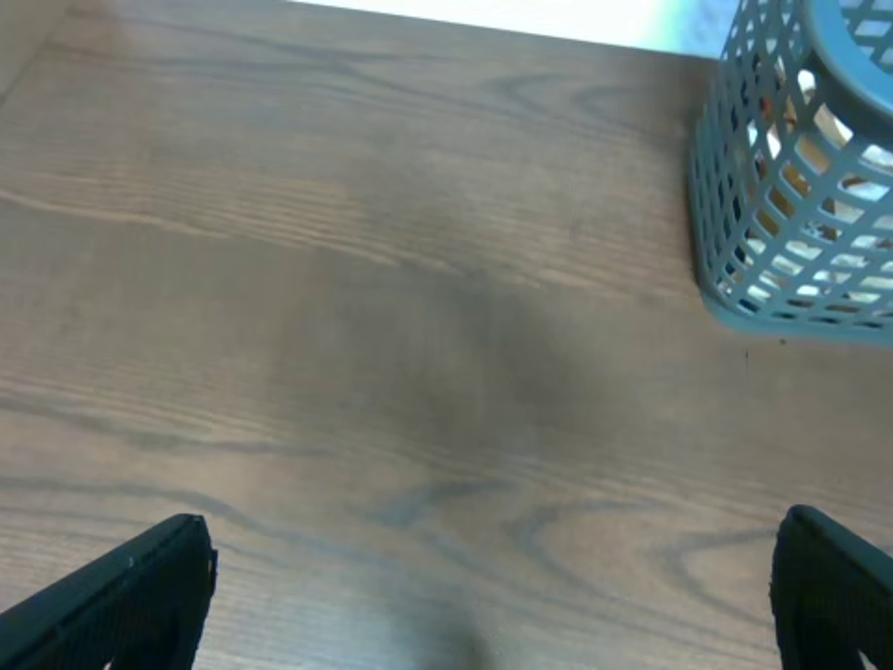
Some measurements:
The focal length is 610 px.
Operator: Q: lateral offset of the basket at <869, 187> from the end effector's fingertips.
[A] left: 24.9 cm [B] right: 24.9 cm
Robot: B
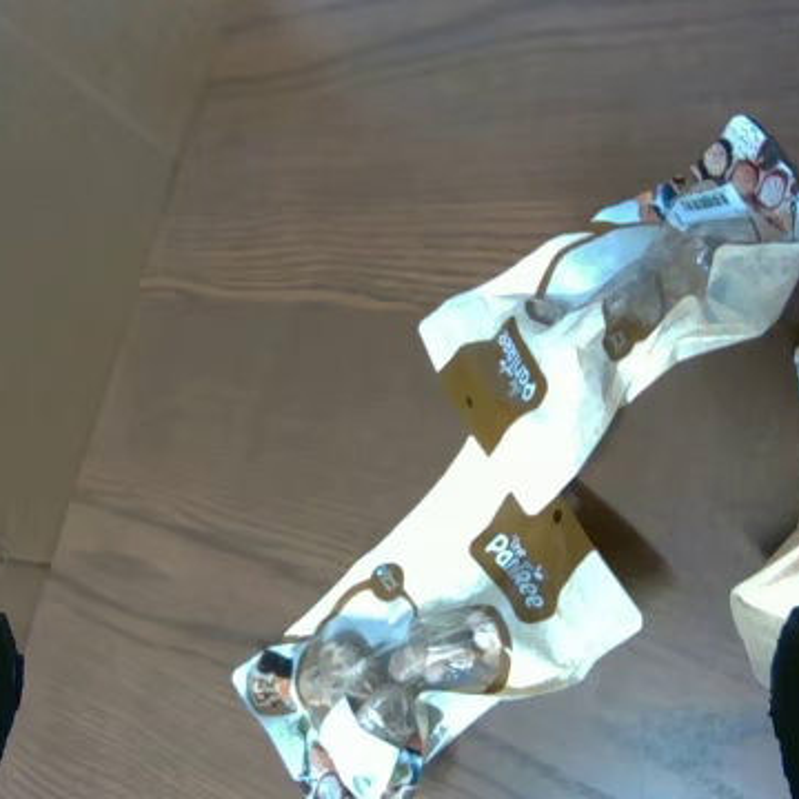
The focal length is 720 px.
Operator: Q: lateral offset of the beige snack packet at <660, 287> from the end effector's fingertips.
[A] left: 16.2 cm [B] right: 16.2 cm
Robot: B
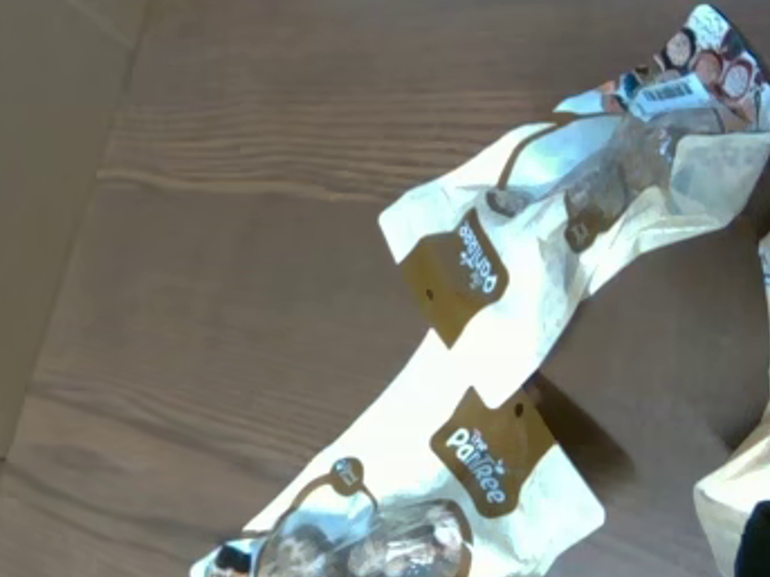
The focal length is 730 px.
Operator: Q: lateral offset of the beige snack packet at <622, 178> from the end effector's fingertips.
[A] right: 16.2 cm [B] left: 16.2 cm
Robot: A
